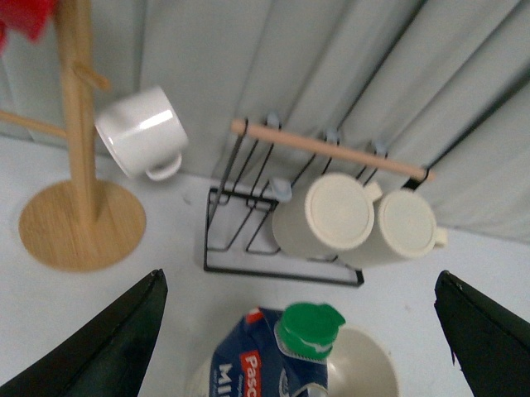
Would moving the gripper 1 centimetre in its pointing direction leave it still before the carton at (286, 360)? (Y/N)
Y
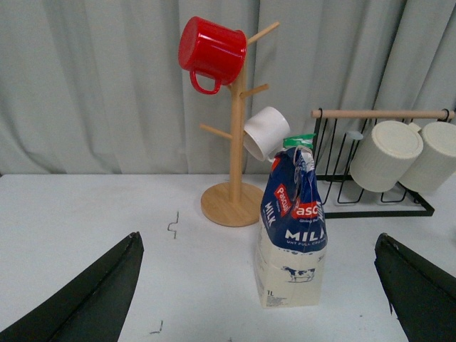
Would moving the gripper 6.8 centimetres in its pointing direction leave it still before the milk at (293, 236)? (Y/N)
Y
